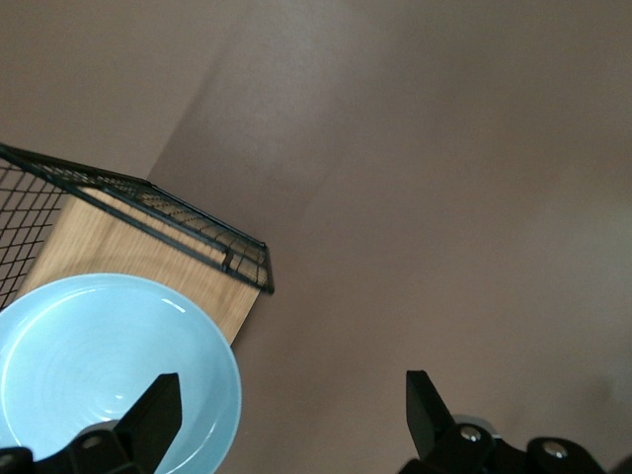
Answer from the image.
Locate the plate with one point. (98,365)
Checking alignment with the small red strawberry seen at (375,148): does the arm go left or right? Small red strawberry not found.
